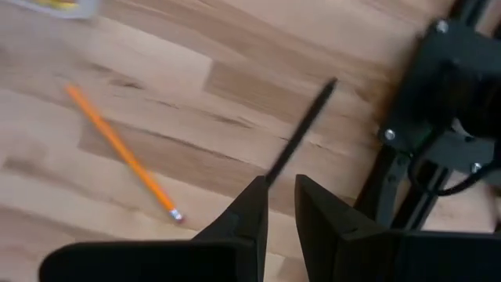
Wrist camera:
- the black pen at 301,128 forward offset from the fingertips along the approach axis: 160mm
- the black pen at 301,128 left/right of gripper: Right
